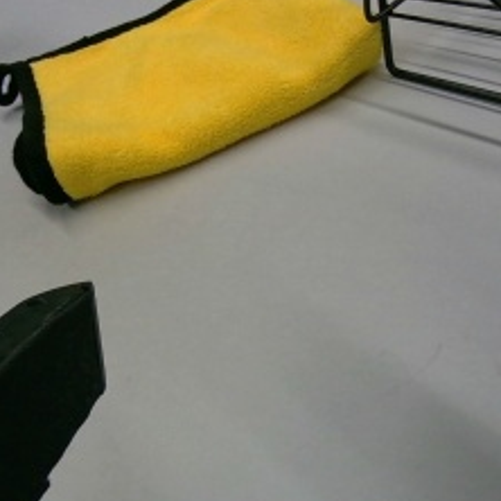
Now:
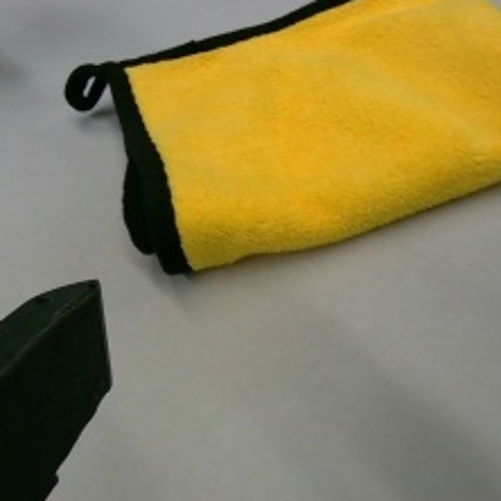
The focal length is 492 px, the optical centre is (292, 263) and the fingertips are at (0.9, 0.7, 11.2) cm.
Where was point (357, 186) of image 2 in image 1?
[191, 118]
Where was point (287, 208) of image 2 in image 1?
[137, 140]
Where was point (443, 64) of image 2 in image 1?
[270, 24]
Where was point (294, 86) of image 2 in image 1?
[157, 57]
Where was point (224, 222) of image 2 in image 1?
[85, 153]
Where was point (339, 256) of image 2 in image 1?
[187, 176]
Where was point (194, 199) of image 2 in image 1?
[62, 139]
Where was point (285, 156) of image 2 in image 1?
[143, 107]
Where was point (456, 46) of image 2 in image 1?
[279, 9]
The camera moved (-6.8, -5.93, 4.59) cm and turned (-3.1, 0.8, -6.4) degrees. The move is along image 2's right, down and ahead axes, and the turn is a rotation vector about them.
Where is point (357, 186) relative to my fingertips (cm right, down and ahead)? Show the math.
Same point in image 1: (191, 118)
Lens distortion: small
Corrected for the turn = (191, 118) rotated by (3.1, -0.8, 6.4) degrees = (201, 77)
Parallax in x = 201 - 357 = -156 px
Pixels from centre = 201 - 292 = -91 px
Depth = (focal length * move right - pixels from centre * move ahead) / parallax = (492 * (-6.8) - (-91) * 4.59) / (-156) = (-3345.6 - (-417.69)) / (-156) = -2927.91 / (-156) = 18.8 cm
Right of the camera = (x - centre x) * depth / focal length = (357 - 292) * 18.8 / 492 = 2.5 cm
Down from the camera = (y - centre y) * depth / focal length = (186 - 263) * 18.8 / 492 = -2.9 cm
From the fingertips = (right, down, depth) - fingertips = (2.5, -2.9, 18.8) - (0.9, 0.7, 11.2) = (1.6, -3.6, 7.6) cm
Between the fingers? no
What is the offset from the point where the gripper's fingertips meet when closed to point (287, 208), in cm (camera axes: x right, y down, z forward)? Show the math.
Same point in image 1: (137, 140)
Lens distortion: small
Corrected for the turn = (137, 140) rotated by (3.1, -0.8, 6.4) degrees = (143, 93)
Parallax in x = 143 - 287 = -144 px
Pixels from centre = 143 - 292 = -149 px
Depth = (focal length * move right - pixels from centre * move ahead) / parallax = (492 * (-6.8) - (-149) * 4.59) / (-144) = (-3345.6 - (-683.91)) / (-144) = -2661.69 / (-144) = 18.5 cm
Right of the camera = (x - centre x) * depth / focal length = (287 - 292) * 18.5 / 492 = -0.2 cm
Down from the camera = (y - centre y) * depth / focal length = (208 - 263) * 18.5 / 492 = -2.1 cm
From the fingertips = (right, down, depth) - fingertips = (-0.2, -2.1, 18.5) - (0.9, 0.7, 11.2) = (-1.1, -2.8, 7.3) cm
Between the fingers? no
